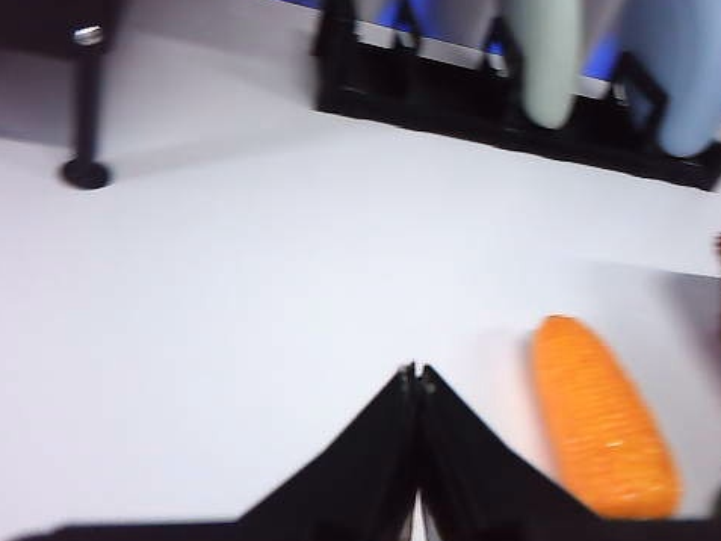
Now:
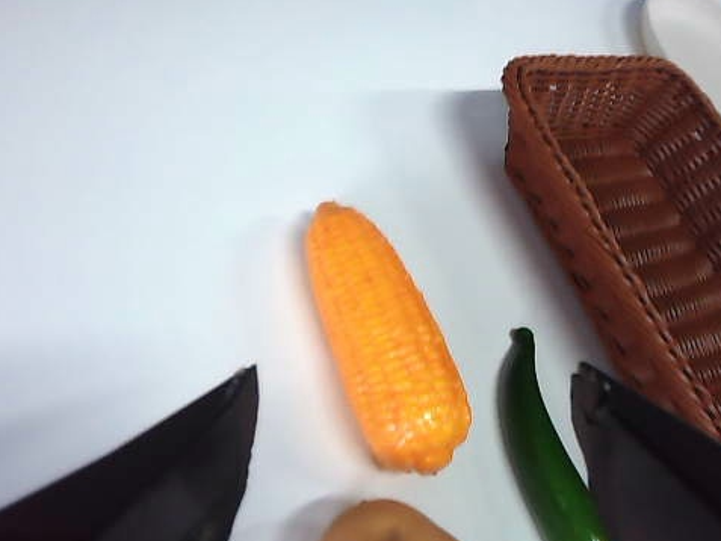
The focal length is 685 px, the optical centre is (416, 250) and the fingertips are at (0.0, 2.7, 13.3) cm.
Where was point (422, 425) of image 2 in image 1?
[633, 479]
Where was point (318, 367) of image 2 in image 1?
[535, 441]
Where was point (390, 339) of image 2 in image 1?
[604, 405]
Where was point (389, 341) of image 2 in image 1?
[603, 407]
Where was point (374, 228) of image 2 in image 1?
[594, 331]
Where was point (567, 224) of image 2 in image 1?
out of view
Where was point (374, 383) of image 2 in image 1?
[586, 440]
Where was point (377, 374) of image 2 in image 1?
[589, 433]
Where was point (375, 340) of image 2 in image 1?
[589, 406]
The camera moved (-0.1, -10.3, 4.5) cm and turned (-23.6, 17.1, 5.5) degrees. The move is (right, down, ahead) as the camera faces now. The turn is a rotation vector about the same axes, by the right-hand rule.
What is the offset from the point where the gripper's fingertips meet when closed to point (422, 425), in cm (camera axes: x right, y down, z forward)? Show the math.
In image 1: (633, 479)
Lens distortion: small
Without the rotation = (633, 479) rotated by (23.6, -17.1, -5.5) degrees = (421, 173)
Parallax in y = 173 - 425 = -252 px
Pixels from centre = 173 - 250 = -77 px
Depth = (focal length * move down - pixels from centre * move ahead) / parallax = (685 * (-10.3) - (-77) * 4.5) / (-252) = (-7055.5 - (-346.5)) / (-252) = -6709 / (-252) = 26.6 cm
Right of the camera = (x - centre x) * depth / focal length = (422 - 416) * 26.6 / 685 = 0.2 cm
Down from the camera = (y - centre y) * depth / focal length = (425 - 250) * 26.6 / 685 = 6.8 cm
Offset = (right, down, depth) - fingertips = (0.2, 6.8, 26.6) - (0.0, 2.7, 13.3) = (0.2, 4.1, 13.3) cm
Between the fingers? no
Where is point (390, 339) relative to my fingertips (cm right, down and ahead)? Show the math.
In image 1: (604, 405)
Lens distortion: small
Without the rotation = (604, 405) rotated by (23.6, -17.1, -5.5) degrees = (392, 108)
Parallax in y = 108 - 339 = -231 px
Pixels from centre = 108 - 250 = -142 px
Depth = (focal length * move down - pixels from centre * move ahead) / parallax = (685 * (-10.3) - (-142) * 4.5) / (-231) = (-7055.5 - (-639)) / (-231) = -6416.5 / (-231) = 27.8 cm
Right of the camera = (x - centre x) * depth / focal length = (390 - 416) * 27.8 / 685 = -1.1 cm
Down from the camera = (y - centre y) * depth / focal length = (339 - 250) * 27.8 / 685 = 3.6 cm
Offset = (right, down, depth) - fingertips = (-1.1, 3.6, 27.8) - (0.0, 2.7, 13.3) = (-1.1, 0.9, 14.5) cm
Between the fingers? no
